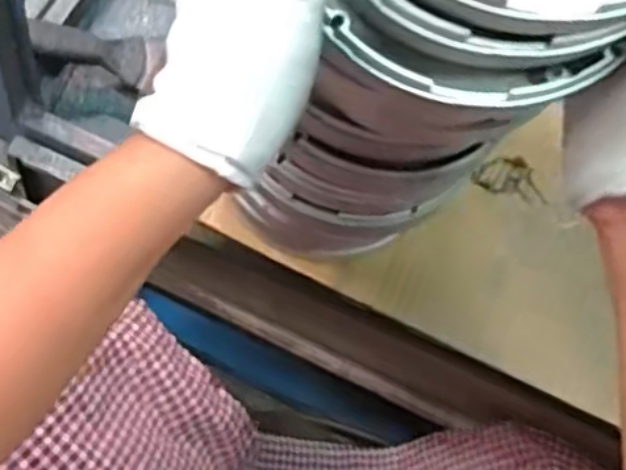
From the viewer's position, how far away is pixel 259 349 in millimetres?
1168

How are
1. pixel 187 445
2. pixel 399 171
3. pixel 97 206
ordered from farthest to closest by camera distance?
1. pixel 187 445
2. pixel 399 171
3. pixel 97 206

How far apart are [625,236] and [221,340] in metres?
0.939

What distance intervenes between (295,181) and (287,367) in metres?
0.766

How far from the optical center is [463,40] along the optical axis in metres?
0.273

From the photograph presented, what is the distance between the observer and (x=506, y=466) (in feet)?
2.271

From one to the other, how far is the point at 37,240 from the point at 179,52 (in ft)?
0.285

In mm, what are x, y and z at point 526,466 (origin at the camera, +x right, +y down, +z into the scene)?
(161, 181, 683)

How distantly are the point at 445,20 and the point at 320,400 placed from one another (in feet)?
3.030

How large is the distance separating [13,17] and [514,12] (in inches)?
16.21

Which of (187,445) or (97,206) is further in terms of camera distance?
(187,445)

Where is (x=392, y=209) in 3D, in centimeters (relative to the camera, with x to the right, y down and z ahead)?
(3.9, -1.4, 42.6)

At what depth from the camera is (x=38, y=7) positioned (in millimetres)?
689

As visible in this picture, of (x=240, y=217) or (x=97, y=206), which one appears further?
(x=240, y=217)

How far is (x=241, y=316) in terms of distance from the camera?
2.545 feet

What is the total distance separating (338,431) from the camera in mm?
1133

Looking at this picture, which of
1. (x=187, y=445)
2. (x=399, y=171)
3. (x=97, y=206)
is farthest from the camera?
(x=187, y=445)

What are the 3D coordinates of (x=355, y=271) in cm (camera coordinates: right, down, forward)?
(2.5, 2.3, 52.6)

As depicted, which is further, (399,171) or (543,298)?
(543,298)

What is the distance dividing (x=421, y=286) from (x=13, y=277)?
316mm

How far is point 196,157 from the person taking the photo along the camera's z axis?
26.1 cm

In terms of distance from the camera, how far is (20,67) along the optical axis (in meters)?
0.591
